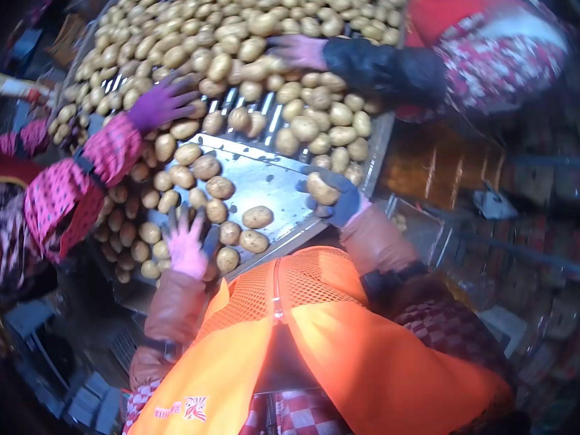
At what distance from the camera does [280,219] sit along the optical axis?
0.55m

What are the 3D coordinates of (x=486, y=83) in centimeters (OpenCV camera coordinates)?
(34.4, -23.4, 22.0)

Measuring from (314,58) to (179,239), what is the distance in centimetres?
48.4

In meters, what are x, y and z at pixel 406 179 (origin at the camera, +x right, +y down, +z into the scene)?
(0.557, -0.179, 0.959)

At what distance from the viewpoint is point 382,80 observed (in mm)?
346

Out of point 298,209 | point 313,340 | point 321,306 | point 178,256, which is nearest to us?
point 313,340

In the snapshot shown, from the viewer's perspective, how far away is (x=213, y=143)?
48.9 centimetres

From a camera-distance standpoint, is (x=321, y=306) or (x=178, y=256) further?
(x=178, y=256)

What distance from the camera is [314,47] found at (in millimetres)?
365

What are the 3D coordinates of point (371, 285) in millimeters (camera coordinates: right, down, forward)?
(133, 113, 337)

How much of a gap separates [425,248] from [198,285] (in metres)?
0.77

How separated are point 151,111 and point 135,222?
29.0 cm

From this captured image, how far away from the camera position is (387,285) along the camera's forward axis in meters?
0.34

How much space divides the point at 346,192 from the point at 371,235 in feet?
0.28

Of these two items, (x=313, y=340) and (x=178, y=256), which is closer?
(x=313, y=340)

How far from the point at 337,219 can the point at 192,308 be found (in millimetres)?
327

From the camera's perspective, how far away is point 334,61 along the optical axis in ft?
1.17

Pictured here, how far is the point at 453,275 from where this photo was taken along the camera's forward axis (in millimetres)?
1317

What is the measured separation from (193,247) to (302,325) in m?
0.33

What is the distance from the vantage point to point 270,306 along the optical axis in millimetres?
247

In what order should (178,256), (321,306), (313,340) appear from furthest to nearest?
(178,256), (321,306), (313,340)

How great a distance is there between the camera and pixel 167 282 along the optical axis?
14.93 inches
